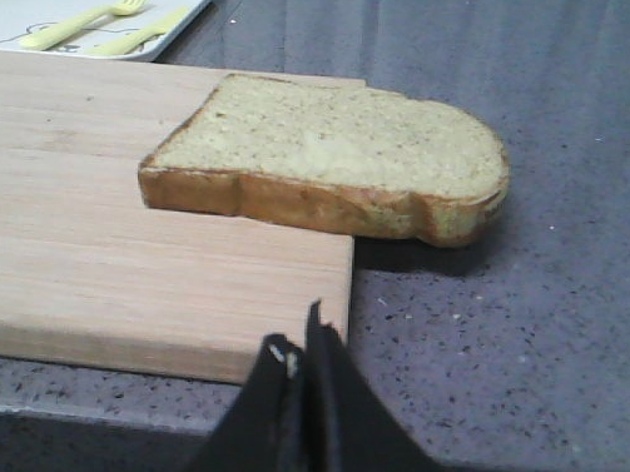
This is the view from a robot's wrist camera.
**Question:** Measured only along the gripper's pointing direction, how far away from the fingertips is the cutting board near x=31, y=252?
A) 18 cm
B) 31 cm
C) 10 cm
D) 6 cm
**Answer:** C)

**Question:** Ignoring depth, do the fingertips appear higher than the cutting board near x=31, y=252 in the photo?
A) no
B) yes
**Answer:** A)

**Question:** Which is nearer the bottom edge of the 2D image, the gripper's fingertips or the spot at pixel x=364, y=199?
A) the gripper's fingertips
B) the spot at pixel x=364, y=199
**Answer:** A)

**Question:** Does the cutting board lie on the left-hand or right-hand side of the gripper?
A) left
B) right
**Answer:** A)

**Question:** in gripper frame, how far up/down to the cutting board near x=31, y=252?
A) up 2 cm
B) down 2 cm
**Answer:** B)

